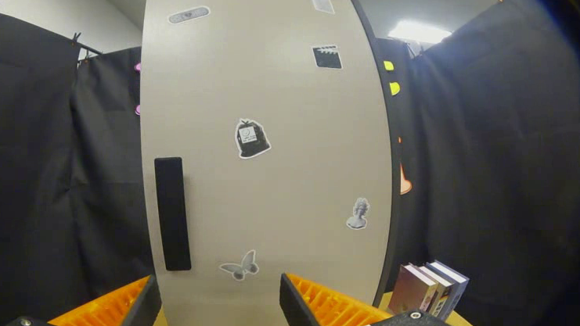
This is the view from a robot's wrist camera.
How much is the distance from pixel (93, 147) to pixel (12, 192), in centimeters? Reply in plain English. Answer: Measured in 3D, the distance from pixel (93, 147) to pixel (12, 192) is 38.4 cm.
Who's farther from the camera here, pixel (37, 277) or pixel (385, 40)? Reply in plain English. Answer: Looking at pixel (37, 277) and pixel (385, 40), the one further back is pixel (385, 40).
Find the depth of pixel (12, 192). (Unit: centimeters) Reply in plain English. Answer: The camera is separated from pixel (12, 192) by 45.4 cm.
